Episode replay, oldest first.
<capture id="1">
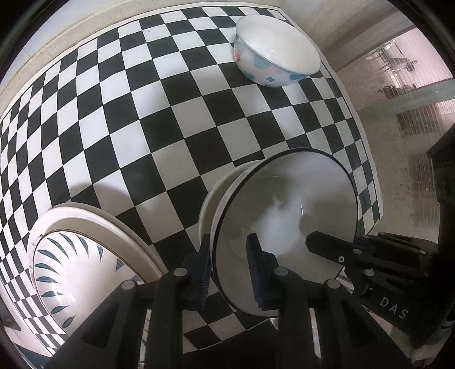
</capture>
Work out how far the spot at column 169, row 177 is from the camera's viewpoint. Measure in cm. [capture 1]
18.4 cm
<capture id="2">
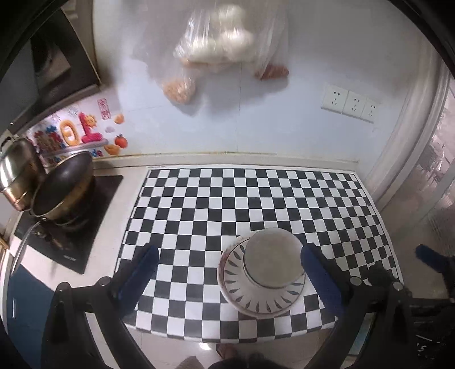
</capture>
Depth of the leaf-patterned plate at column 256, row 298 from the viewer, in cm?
33.0 cm
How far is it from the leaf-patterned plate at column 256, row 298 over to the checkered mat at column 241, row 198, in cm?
30.8 cm
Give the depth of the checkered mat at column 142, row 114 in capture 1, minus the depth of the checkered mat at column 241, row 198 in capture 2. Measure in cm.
-37.9 cm
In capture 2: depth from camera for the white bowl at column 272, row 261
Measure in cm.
29.9 cm
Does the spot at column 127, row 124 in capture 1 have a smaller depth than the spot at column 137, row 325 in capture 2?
yes
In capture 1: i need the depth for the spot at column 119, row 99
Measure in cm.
16.4 cm
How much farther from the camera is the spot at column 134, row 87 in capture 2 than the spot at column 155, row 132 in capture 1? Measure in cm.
25.8 cm
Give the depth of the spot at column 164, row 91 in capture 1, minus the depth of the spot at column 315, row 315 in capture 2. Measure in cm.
-13.0 cm
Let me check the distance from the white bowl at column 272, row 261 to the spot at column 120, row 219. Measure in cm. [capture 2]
47.8 cm
